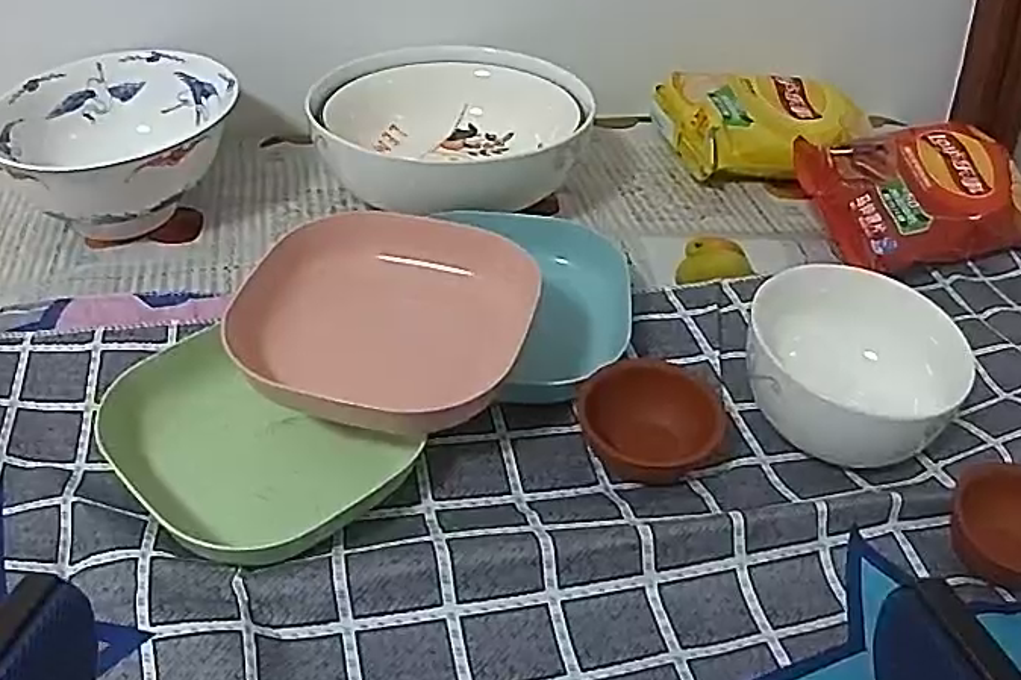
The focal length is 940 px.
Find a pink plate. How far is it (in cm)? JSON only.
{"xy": [384, 321], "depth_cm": 47.4}
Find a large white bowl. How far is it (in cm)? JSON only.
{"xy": [452, 127], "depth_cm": 69.8}
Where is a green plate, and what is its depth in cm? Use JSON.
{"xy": [255, 458], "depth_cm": 44.1}
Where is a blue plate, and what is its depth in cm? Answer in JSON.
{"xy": [573, 299], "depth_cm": 54.4}
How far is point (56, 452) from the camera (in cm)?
43.6
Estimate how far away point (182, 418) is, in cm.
45.5
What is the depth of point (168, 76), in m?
0.645
